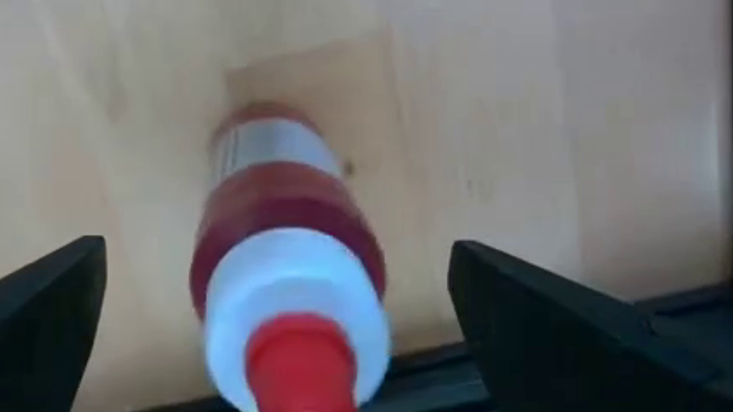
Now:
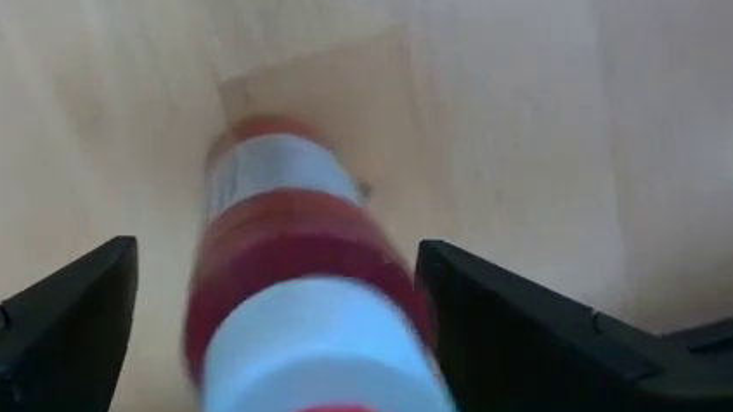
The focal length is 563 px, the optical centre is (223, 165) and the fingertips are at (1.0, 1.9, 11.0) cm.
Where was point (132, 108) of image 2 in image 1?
[147, 92]
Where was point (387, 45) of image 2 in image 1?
[373, 45]
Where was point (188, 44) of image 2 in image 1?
[197, 36]
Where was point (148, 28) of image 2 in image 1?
[163, 21]
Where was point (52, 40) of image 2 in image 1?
[78, 30]
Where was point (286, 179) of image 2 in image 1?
[277, 156]
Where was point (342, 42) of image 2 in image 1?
[334, 40]
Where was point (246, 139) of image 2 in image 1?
[246, 122]
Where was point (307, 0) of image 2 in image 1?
[304, 2]
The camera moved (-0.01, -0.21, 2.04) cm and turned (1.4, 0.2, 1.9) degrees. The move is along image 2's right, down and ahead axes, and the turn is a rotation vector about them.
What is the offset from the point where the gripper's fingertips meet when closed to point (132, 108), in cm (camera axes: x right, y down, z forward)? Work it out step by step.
In image 1: (147, 92)
Lens distortion: small
With the camera's turn undone = (147, 92) rotated by (-1.4, -0.2, -1.9) degrees = (143, 108)
Shift in x = 143 - 132 = 11 px
Pixels from centre = 143 - 223 = -80 px
Depth = (focal length * move right - pixels from centre * move ahead) / shift = (563 * (-0.01) - (-80) * 2.04) / 11 = (-5.63 - (-163.2)) / 11 = 157.57 / 11 = 14.3 cm
Right of the camera = (x - centre x) * depth / focal length = (132 - 223) * 14.3 / 563 = -2.3 cm
Down from the camera = (y - centre y) * depth / focal length = (108 - 165) * 14.3 / 563 = -1.4 cm
Offset = (right, down, depth) - fingertips = (-2.3, -1.4, 14.3) - (1.0, 1.9, 11.0) = (-3.3, -3.3, 3.3) cm
Between the fingers? no
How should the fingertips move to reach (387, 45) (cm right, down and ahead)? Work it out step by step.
In image 1: (373, 45)
Lens distortion: small
With the camera's turn undone = (373, 45) rotated by (-1.4, -0.2, -1.9) degrees = (366, 55)
Shift in x = 366 - 387 = -21 px
Pixels from centre = 366 - 223 = 143 px
Depth = (focal length * move right - pixels from centre * move ahead) / shift = (563 * (-0.01) - 143 * 2.04) / (-21) = (-5.63 - 291.72) / (-21) = -297.35 / (-21) = 14.2 cm
Right of the camera = (x - centre x) * depth / focal length = (387 - 223) * 14.2 / 563 = 4.1 cm
Down from the camera = (y - centre y) * depth / focal length = (45 - 165) * 14.2 / 563 = -3.0 cm
Offset = (right, down, depth) - fingertips = (4.1, -3.0, 14.2) - (1.0, 1.9, 11.0) = (3.1, -4.9, 3.2) cm
Between the fingers? no
